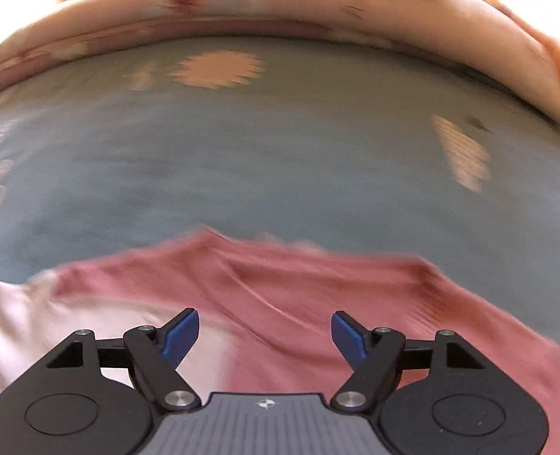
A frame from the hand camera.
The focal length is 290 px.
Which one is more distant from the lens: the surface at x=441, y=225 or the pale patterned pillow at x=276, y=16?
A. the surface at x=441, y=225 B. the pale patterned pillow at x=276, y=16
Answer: B.
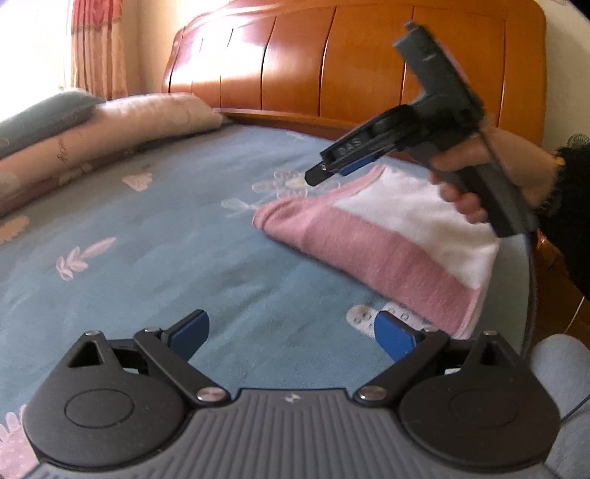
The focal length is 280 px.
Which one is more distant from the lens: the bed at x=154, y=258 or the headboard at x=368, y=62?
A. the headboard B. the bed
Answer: A.
